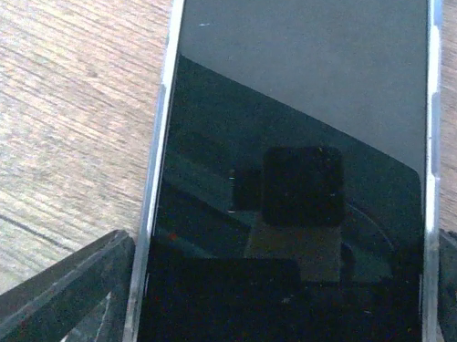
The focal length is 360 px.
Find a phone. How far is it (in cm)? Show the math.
Location: (289, 224)
Opposite edges: (155, 122), (438, 126)
Apparent span = √((438 − 155)² + (126 − 122)²) = 283 px
True span ≈ 7.6 cm
Distance from the camera = focal length × true span / apparent span = 360 × 7.6 / 283 = 9.7 cm
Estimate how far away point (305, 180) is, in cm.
9.2
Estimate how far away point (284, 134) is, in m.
0.09
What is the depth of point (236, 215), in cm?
9.1
